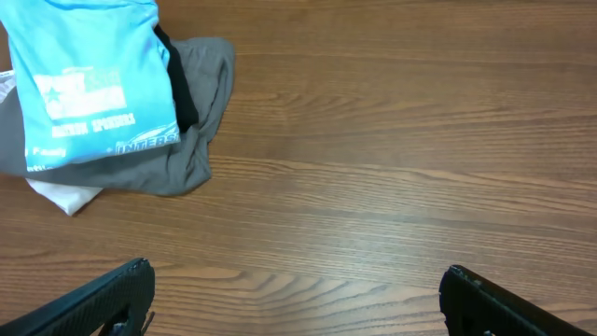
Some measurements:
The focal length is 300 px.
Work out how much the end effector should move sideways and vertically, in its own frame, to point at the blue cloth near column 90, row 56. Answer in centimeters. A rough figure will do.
left: 25, up: 4

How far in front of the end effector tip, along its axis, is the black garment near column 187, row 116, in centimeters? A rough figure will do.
33

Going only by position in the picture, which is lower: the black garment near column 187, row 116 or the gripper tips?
the gripper tips

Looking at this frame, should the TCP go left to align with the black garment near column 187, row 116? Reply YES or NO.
YES

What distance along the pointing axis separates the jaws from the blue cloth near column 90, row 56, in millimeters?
302

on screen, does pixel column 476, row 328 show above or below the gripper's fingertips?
below

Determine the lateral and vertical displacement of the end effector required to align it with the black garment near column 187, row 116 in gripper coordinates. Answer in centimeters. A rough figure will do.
left: 15, down: 5

